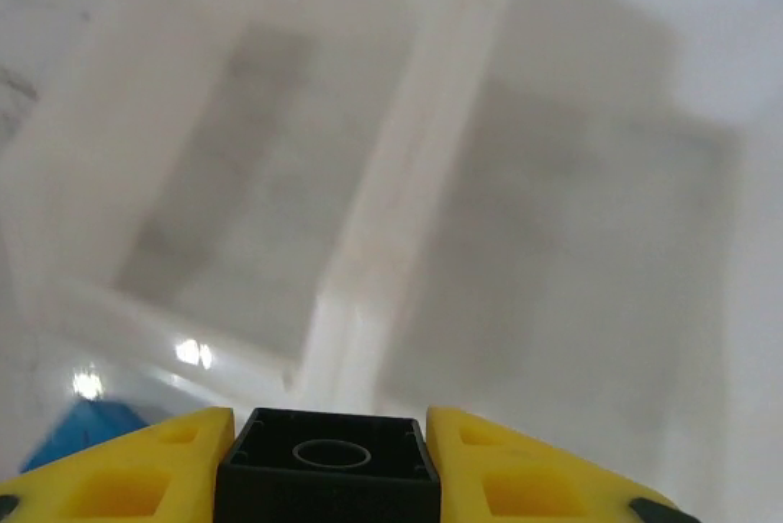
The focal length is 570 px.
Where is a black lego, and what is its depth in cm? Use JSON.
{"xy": [326, 458], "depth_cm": 8.5}
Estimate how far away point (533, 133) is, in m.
0.241
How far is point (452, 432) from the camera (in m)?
0.081
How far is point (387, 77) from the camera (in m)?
0.259
